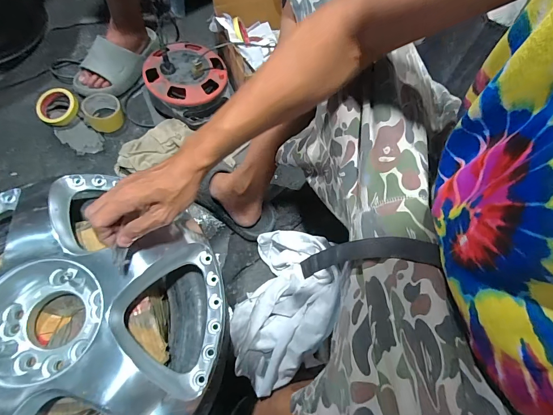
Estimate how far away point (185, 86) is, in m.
0.758
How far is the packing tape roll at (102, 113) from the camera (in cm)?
79.6
